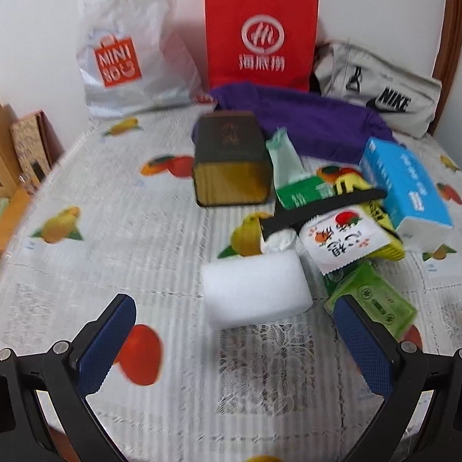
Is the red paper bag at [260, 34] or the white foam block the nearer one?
The white foam block.
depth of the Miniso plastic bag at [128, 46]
285mm.
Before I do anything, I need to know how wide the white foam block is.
53mm.
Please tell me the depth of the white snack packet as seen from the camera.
176mm.
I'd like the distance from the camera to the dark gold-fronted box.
221mm.
